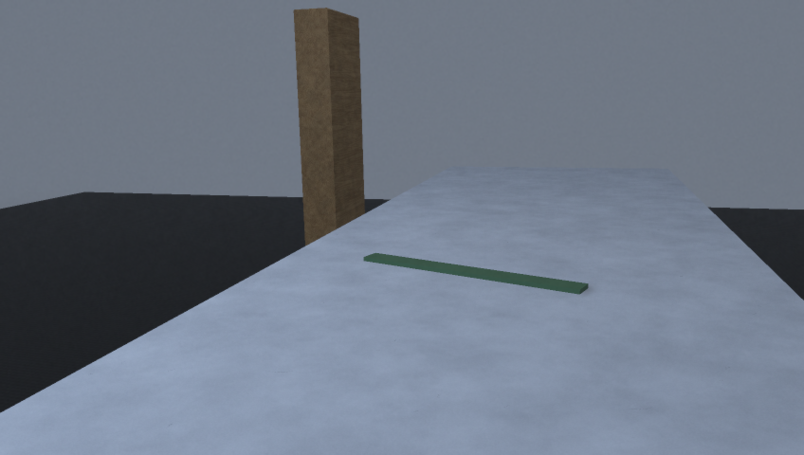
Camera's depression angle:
11 degrees
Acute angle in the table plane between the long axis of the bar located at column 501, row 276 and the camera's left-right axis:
34 degrees
